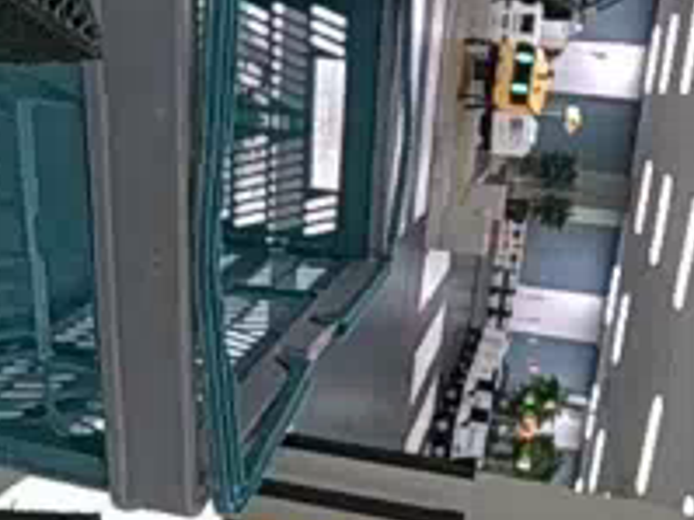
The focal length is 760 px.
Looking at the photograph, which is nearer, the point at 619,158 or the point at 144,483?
the point at 144,483

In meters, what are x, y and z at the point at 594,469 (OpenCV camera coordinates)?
(3.593, 3.038, 10.668)

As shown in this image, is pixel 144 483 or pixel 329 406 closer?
pixel 144 483

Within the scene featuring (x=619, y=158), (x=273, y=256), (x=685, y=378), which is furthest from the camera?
(x=619, y=158)

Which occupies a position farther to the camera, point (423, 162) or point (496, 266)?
point (496, 266)

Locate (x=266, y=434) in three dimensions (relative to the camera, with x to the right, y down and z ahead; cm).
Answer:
(-3.2, 7.1, 30.6)

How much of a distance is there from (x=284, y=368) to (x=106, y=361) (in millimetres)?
130

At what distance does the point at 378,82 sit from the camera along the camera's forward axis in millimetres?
490

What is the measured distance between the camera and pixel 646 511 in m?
2.97

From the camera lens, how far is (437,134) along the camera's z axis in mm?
6200

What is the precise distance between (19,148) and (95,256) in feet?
0.15

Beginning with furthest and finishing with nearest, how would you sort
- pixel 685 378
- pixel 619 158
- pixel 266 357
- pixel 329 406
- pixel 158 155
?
pixel 619 158, pixel 685 378, pixel 329 406, pixel 266 357, pixel 158 155

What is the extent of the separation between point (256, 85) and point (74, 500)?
291 millimetres

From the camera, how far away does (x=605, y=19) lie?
10.88 m

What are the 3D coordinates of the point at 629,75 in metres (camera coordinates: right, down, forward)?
(4.084, -2.667, 10.780)

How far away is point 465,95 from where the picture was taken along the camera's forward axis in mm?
6947

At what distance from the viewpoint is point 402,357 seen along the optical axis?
6174mm

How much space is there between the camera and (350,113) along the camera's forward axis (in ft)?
1.65

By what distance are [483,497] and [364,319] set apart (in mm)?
1841

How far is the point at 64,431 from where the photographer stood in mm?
274

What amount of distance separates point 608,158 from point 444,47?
18.984 ft

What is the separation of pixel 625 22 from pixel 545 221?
10.092 feet

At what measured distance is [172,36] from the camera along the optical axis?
0.713 ft
